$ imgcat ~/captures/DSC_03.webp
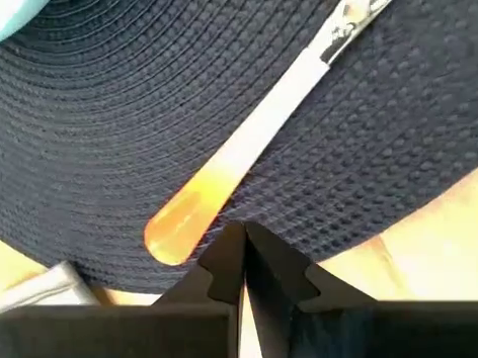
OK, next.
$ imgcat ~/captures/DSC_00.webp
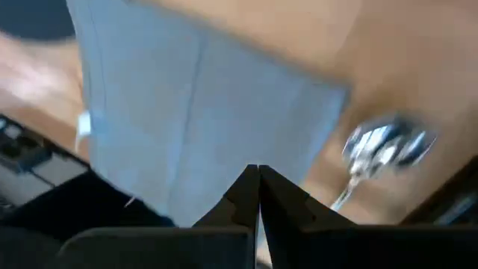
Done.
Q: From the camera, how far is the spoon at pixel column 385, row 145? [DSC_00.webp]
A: About 6.5in.
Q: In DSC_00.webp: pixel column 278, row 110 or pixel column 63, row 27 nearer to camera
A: Pixel column 278, row 110.
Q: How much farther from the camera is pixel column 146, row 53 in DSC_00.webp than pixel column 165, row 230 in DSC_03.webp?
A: 2.5in.
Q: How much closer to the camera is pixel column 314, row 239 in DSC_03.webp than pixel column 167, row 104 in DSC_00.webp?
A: 3.9in.
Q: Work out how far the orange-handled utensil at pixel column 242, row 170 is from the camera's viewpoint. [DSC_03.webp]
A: About 5.0in.
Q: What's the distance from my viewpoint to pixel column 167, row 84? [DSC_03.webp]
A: About 5.1in.
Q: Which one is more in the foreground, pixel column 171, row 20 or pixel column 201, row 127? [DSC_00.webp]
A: Pixel column 171, row 20.
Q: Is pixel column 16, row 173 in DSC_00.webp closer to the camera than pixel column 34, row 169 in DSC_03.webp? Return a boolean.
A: False
